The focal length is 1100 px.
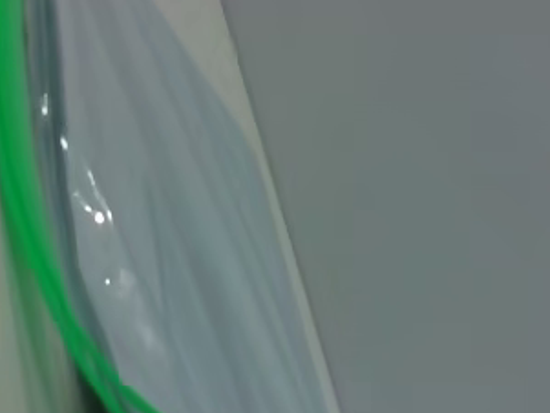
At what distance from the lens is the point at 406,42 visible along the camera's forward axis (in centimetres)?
50.4

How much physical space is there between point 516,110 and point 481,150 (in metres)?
0.023

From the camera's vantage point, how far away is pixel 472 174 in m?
0.476

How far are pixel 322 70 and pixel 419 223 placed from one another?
0.289 feet

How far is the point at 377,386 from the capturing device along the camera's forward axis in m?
0.459

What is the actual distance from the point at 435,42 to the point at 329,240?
0.102 meters

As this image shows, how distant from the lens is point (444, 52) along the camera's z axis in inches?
19.61

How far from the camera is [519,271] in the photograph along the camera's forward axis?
457 mm

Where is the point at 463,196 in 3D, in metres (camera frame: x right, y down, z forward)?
(0.080, -0.004, 0.474)

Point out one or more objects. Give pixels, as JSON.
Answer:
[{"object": "bag", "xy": [183, 276]}, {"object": "zipper", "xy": [19, 222]}]

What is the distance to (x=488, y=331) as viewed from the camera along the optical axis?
0.453 m

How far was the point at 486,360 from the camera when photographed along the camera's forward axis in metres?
0.450

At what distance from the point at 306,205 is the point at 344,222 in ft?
0.064

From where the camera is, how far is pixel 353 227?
48.3cm

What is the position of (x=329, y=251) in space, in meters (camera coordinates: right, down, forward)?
(0.024, 0.020, 0.482)
